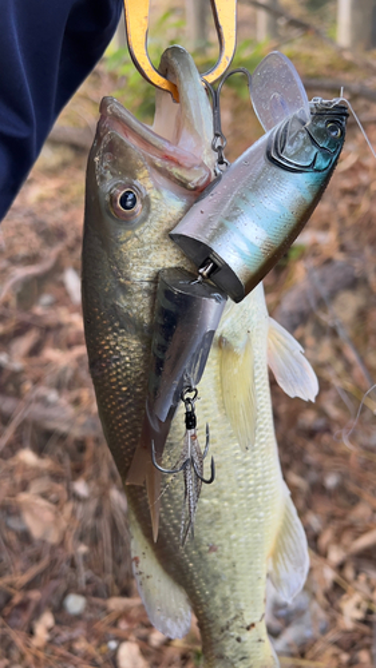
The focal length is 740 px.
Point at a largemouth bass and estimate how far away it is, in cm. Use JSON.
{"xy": [228, 384], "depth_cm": 27.4}
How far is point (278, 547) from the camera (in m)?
0.325
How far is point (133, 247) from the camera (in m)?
0.257
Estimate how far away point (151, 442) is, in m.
0.253
